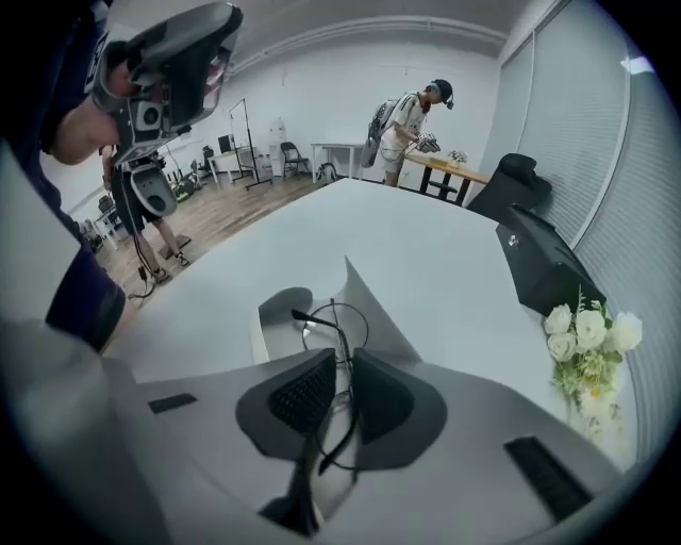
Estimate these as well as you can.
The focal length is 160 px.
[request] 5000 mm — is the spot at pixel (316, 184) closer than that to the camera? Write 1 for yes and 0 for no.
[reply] 1
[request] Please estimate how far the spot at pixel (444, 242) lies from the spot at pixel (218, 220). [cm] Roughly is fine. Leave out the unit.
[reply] 266
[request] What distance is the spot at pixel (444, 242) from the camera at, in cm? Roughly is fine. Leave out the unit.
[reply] 26
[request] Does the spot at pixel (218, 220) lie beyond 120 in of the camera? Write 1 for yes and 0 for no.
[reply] 0
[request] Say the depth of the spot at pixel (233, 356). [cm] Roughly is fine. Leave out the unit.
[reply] 12
